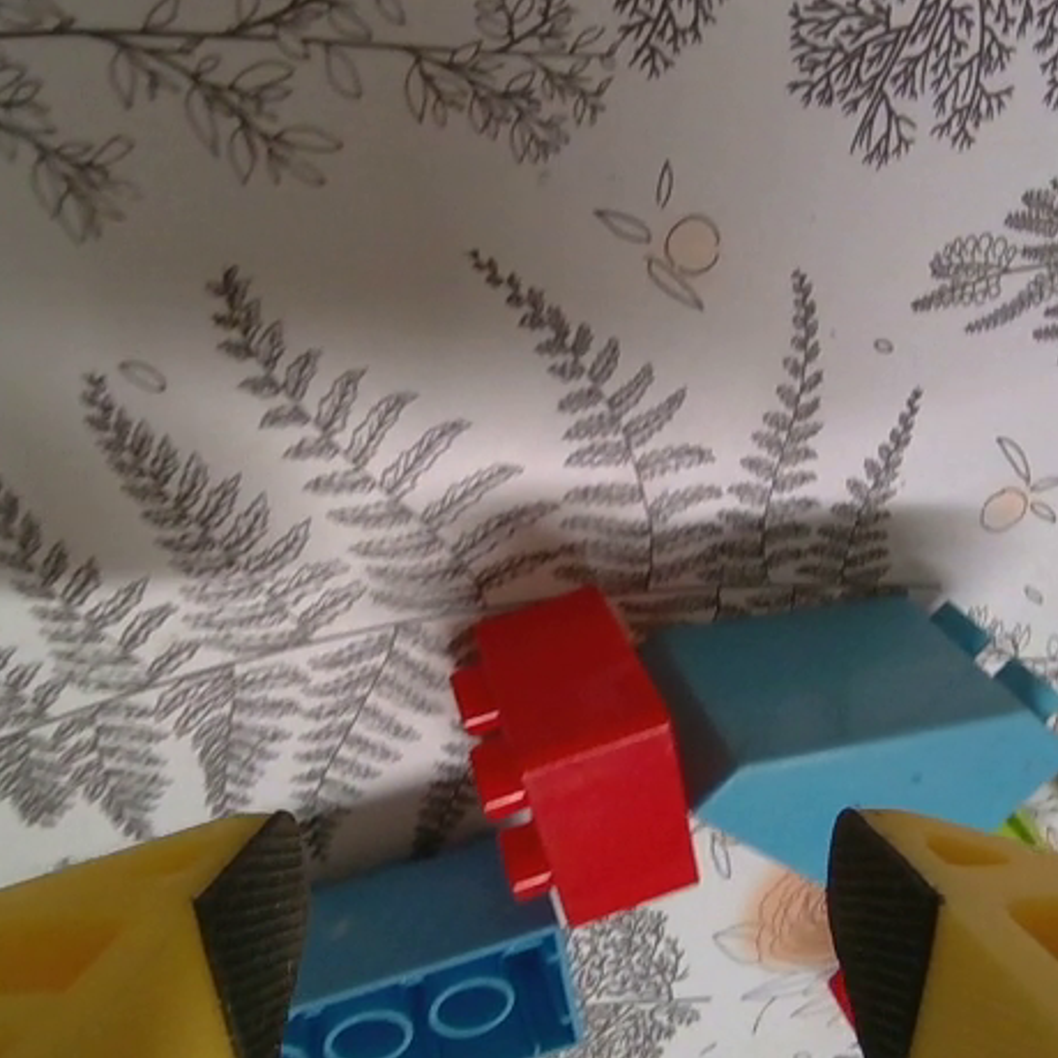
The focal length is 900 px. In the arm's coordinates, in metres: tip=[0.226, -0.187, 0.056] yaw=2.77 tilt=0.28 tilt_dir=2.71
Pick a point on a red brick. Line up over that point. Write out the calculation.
Red brick: pixel (577, 757)
Where the gripper would land: (525, 746)
Offset right in the image ≈ 0.005 m
Offset up in the image ≈ 0.001 m
Image right, in the arm's axes = (cos(yaw), sin(yaw)) = (cos(2.77), sin(2.77)) = (-0.932, 0.363)
Image up, in the arm's axes = (-sin(yaw), cos(yaw)) = (-0.363, -0.932)
Move = offset right * image right + offset up * image up = 0.005 * (-0.932, 0.363) + 0.001 * (-0.363, -0.932) = (-0.005, 0.001) m
Target = tip + move = (0.226, -0.187) + (-0.005, 0.001) = (0.221, -0.186) m
Length of the move = sqrt((-0.005)^2 + 0.001^2) = 0.005 m
Lined up before the move (within 0.02 m)? 0.005 < 0.02, so yes
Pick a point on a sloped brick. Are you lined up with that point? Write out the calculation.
Sloped brick: pixel (854, 708)
Where the gripper would land: (525, 746)
Offset right in the image ≈ 0.046 m
Offset up in the image ≈ -0.006 m (measured parallel to the ground, though from here the point appears above the landing spot)
Image right, in the arm's axes = (cos(yaw), sin(yaw)) = (cos(2.77), sin(2.77)) = (-0.932, 0.363)
Image up, in the arm's axes = (-sin(yaw), cos(yaw)) = (-0.363, -0.932)
Move = offset right * image right + offset up * image up = 0.046 * (-0.932, 0.363) + (-0.006) * (-0.363, -0.932) = (-0.041, 0.022) m
Target = tip + move = (0.226, -0.187) + (-0.041, 0.022) = (0.185, -0.165) m
Length of the move = sqrt((-0.041)^2 + 0.022^2) = 0.047 m
Lined up (within 0.02 m)? 0.047 >= 0.02, so no
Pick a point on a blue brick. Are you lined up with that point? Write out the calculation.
Blue brick: pixel (416, 985)
Where the gripper would land: (525, 746)
Offset right in the image ≈ -0.017 m
Offset up in the image ≈ -0.052 m
Image right, in the arm's axes = (cos(yaw), sin(yaw)) = (cos(2.77), sin(2.77)) = (-0.932, 0.363)
Image up, in the arm's axes = (-sin(yaw), cos(yaw)) = (-0.363, -0.932)
Move = offset right * image right + offset up * image up = -0.017 * (-0.932, 0.363) + (-0.052) * (-0.363, -0.932) = (0.035, 0.042) m
Target = tip + move = (0.226, -0.187) + (0.035, 0.042) = (0.261, -0.145) m
Length of the move = sqrt(0.035^2 + 0.042^2) = 0.055 m
Lined up (within 0.02 m)? 0.055 >= 0.02, so no
